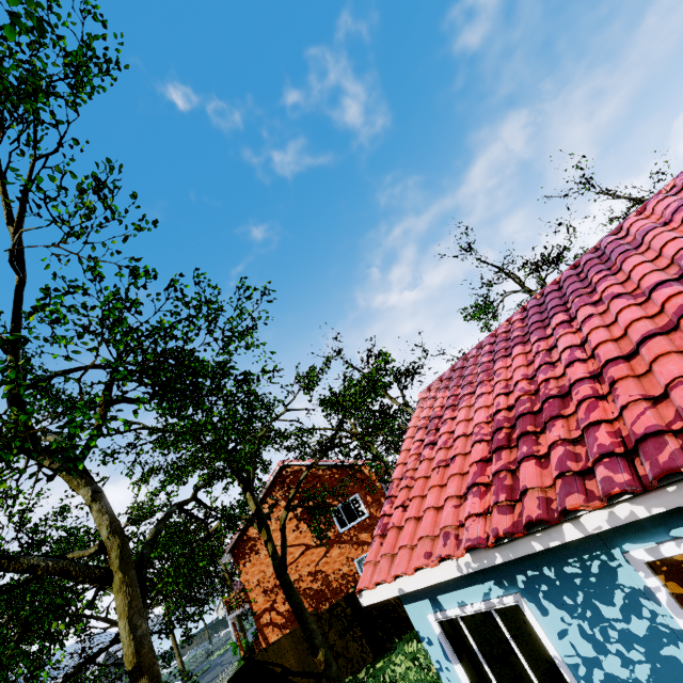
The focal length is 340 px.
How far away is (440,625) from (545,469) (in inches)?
144

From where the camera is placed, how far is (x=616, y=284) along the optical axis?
5980 millimetres

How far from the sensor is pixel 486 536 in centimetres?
461

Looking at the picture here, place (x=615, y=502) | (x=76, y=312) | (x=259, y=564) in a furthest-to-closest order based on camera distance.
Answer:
(x=259, y=564) → (x=76, y=312) → (x=615, y=502)

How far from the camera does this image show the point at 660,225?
6109mm

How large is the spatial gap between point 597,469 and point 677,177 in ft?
22.2

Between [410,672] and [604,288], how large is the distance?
12633 mm

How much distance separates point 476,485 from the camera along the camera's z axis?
214 inches

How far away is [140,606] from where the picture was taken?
670 centimetres

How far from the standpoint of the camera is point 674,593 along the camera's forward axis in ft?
12.1

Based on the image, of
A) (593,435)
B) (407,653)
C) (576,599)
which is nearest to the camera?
(593,435)

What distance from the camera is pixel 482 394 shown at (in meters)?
7.39

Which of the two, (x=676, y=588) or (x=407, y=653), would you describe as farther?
(x=407, y=653)

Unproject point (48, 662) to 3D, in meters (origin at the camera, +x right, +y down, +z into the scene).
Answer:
(-6.97, 7.63, 8.12)

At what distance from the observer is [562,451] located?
4.37 m

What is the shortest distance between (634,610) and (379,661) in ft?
44.7

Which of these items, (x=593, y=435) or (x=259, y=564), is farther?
(x=259, y=564)

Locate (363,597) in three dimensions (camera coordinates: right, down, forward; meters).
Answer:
(0.40, 4.73, 6.32)

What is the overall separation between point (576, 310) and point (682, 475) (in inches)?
156

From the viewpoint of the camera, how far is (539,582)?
184 inches

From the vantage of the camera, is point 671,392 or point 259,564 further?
point 259,564

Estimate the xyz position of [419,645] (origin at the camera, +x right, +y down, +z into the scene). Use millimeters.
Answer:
(2832, 10960, 12328)

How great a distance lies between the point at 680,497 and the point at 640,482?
28 cm
